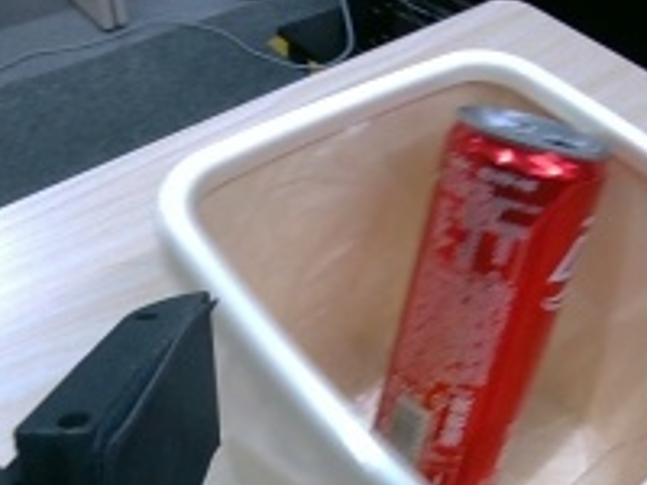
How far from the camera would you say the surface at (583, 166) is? 218 mm.
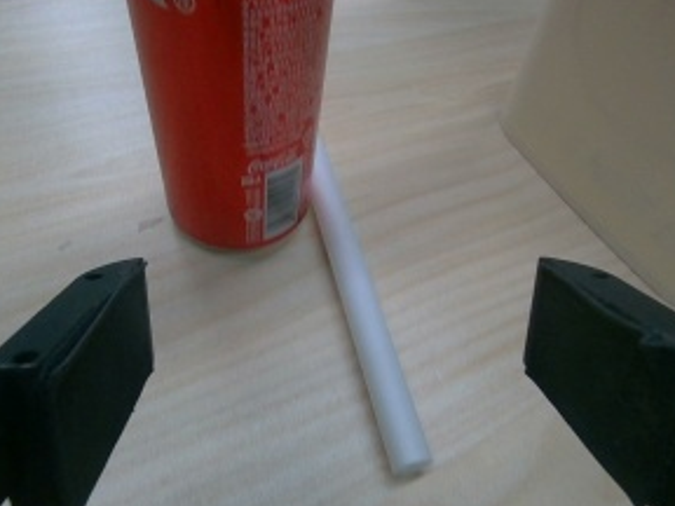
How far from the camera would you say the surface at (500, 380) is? 176 mm.
